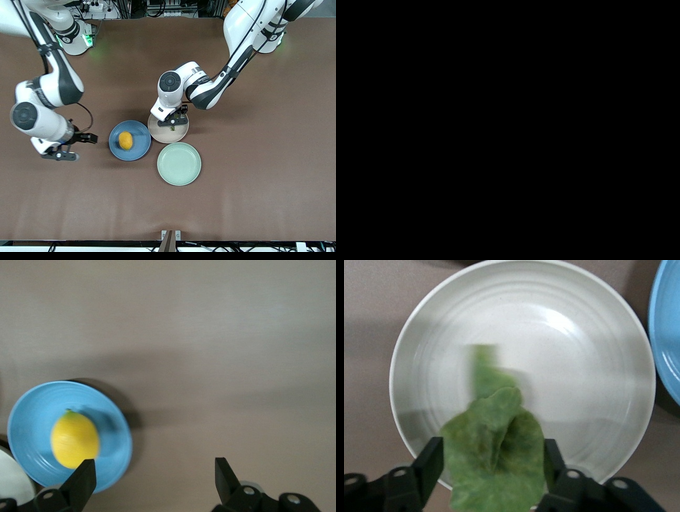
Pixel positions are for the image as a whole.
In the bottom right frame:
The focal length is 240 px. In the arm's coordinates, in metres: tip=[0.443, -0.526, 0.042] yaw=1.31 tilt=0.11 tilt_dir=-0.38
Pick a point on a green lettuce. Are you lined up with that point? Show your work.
Green lettuce: pixel (495, 462)
Where the gripper would land: (493, 455)
Error right in the picture ~ 0.002 m
Error up in the picture ~ 0.003 m
Picture right, in the arm's axes = (cos(yaw), sin(yaw)) = (cos(1.31), sin(1.31)) = (0.258, 0.966)
Picture up, in the arm's axes = (-sin(yaw), cos(yaw)) = (-0.966, 0.258)
Move = error right * picture right + error up * picture up = 0.002 * (0.258, 0.966) + 0.003 * (-0.966, 0.258) = (-0.002, 0.003) m
Goal = tip + move = (0.443, -0.526) + (-0.002, 0.003) = (0.441, -0.523) m
Length of the move = sqrt((-0.002)**2 + 0.003**2) = 0.004 m
Lined up (within 0.02 m)? 0.004 < 0.02, so yes
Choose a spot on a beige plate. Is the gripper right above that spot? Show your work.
Beige plate: pixel (575, 368)
Where the gripper would land: (493, 455)
Error right in the picture ~ 0.064 m
Error up in the picture ~ 0.050 m
Picture right, in the arm's axes = (cos(yaw), sin(yaw)) = (cos(1.31), sin(1.31)) = (0.258, 0.966)
Picture up, in the arm's axes = (-sin(yaw), cos(yaw)) = (-0.966, 0.258)
Move = error right * picture right + error up * picture up = 0.064 * (0.258, 0.966) + 0.050 * (-0.966, 0.258) = (-0.032, 0.075) m
Goal = tip + move = (0.443, -0.526) + (-0.032, 0.075) = (0.411, -0.451) m
Length of the move = sqrt((-0.032)**2 + 0.075**2) = 0.082 m
Lined up (within 0.02 m)? 0.082 >= 0.02, so no
